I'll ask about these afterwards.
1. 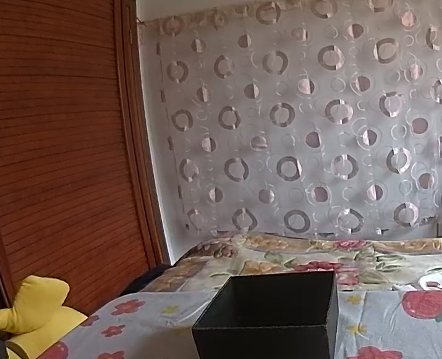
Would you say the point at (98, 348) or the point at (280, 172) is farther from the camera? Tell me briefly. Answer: Looks like the point at (280, 172).
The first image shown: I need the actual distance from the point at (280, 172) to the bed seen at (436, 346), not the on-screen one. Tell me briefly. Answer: Roughly 6.4 feet in a straight line.
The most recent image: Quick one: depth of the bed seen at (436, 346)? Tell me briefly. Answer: Roughly 1.0 feet from the viewpoint.
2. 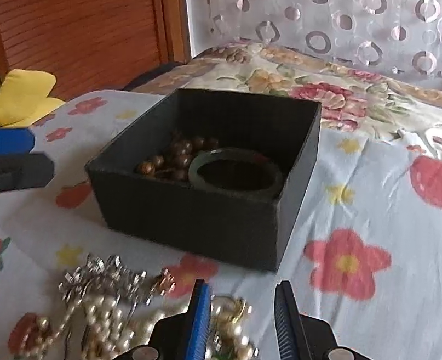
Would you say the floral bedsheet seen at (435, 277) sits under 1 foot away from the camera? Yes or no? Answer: yes
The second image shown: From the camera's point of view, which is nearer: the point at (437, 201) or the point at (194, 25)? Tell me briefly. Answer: The closer one is the point at (437, 201).
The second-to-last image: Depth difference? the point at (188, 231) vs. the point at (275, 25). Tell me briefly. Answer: Just about 1.3 feet.
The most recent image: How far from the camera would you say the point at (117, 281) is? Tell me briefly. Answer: Somewhere near 0.6 feet.
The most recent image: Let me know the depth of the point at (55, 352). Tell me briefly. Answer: 0.5 feet or so.
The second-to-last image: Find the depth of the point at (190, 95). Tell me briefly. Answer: The point at (190, 95) sits about 7.8 feet away.
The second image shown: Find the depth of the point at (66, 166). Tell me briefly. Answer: Roughly 1.0 feet.
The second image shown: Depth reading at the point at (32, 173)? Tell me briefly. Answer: It's 0.5 feet away.
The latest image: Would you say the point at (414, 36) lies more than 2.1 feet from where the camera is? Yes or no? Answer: yes
